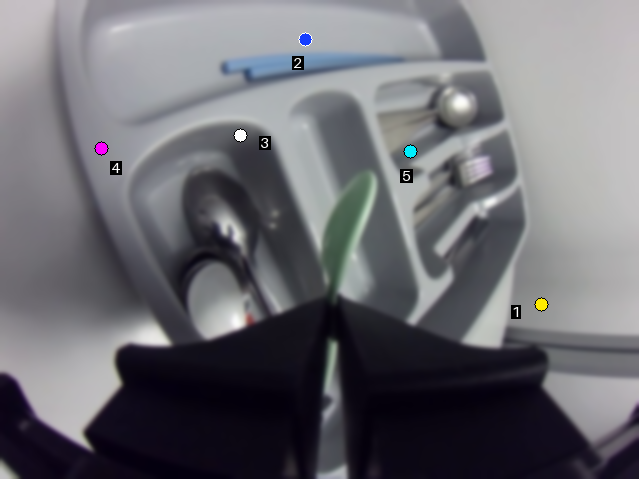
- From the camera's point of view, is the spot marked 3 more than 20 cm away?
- No
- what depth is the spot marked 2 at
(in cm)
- 16.4 cm
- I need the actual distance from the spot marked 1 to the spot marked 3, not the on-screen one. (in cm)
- 77.1 cm
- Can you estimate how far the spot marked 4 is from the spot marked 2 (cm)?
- 14.6 cm
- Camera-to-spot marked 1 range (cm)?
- 58.7 cm
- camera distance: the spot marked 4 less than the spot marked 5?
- Yes
